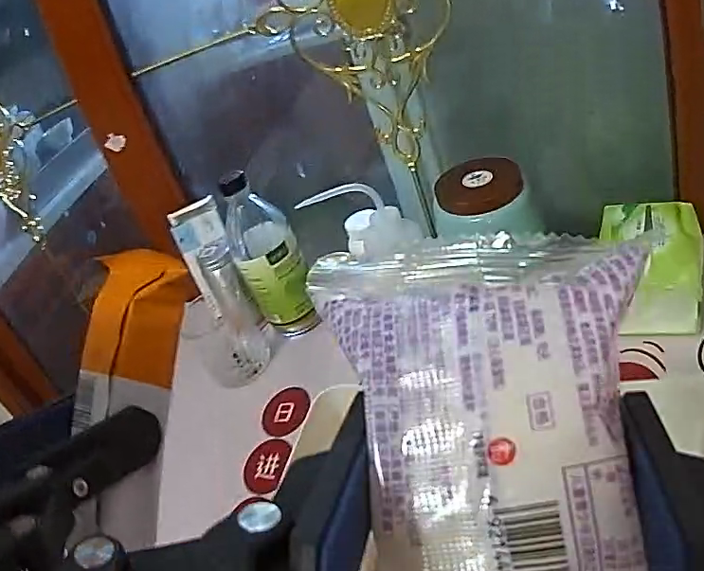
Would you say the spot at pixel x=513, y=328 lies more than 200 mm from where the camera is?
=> No.
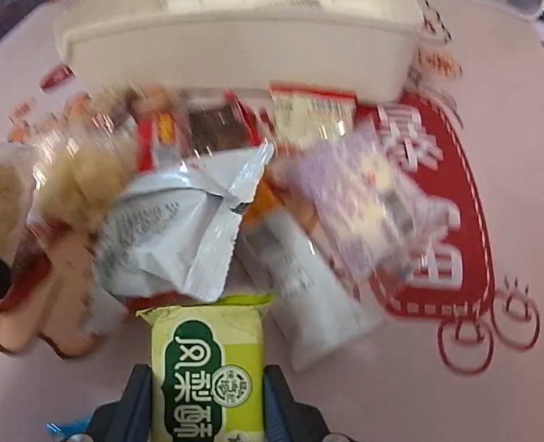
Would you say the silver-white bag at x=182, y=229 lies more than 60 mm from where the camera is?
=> Yes.
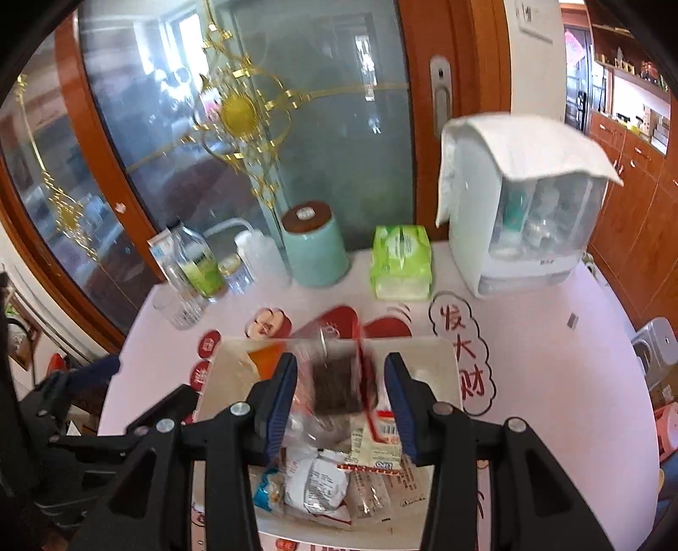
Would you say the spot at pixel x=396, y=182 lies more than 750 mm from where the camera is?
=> No.
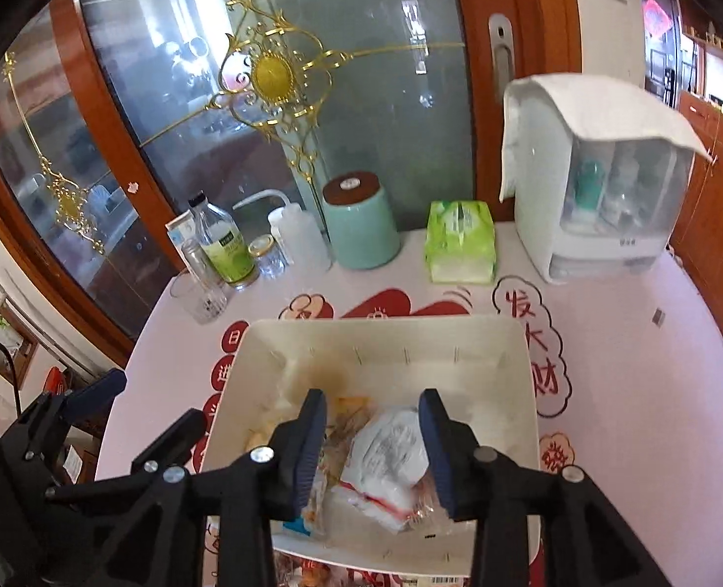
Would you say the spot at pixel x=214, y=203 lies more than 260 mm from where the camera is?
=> Yes.
